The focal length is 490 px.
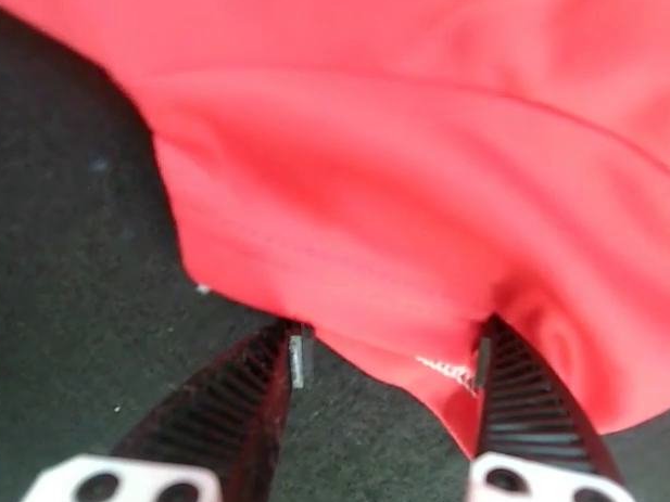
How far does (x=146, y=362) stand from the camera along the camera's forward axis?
126 millimetres

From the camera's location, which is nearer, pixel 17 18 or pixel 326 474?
pixel 17 18

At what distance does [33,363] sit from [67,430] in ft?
0.08

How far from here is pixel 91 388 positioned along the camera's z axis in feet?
0.43

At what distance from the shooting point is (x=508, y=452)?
8.3 cm

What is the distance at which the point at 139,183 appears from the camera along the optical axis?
0.340 feet

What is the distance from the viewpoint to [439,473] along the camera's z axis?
138mm

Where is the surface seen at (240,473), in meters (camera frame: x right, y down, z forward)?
(-0.015, 0.037, 0.081)

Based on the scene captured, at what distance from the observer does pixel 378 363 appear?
0.12 meters

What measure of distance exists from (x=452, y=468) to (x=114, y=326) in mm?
98

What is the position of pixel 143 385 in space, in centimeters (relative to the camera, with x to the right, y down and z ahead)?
(-5.0, 3.5, 13.0)

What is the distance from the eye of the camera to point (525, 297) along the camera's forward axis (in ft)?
0.39

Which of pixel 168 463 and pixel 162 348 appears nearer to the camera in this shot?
pixel 168 463

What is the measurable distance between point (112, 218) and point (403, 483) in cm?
10.6

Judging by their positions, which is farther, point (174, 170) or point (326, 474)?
point (326, 474)

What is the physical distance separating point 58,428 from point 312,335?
0.269ft

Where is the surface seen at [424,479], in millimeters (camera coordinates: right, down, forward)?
(25, 65, 140)

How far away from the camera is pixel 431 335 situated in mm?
117

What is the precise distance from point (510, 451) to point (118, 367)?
0.10 metres

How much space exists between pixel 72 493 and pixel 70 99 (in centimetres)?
7.0

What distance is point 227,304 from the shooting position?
11.5cm
